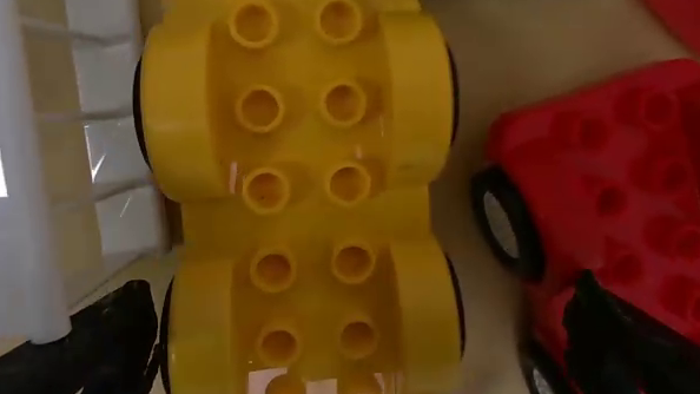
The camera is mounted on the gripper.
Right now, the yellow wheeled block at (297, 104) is 4.5 cm from the gripper tips.
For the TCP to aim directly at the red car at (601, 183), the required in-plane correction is 5.2 cm to the right and 2.2 cm up.
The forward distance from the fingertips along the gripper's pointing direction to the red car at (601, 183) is 1.3 cm.
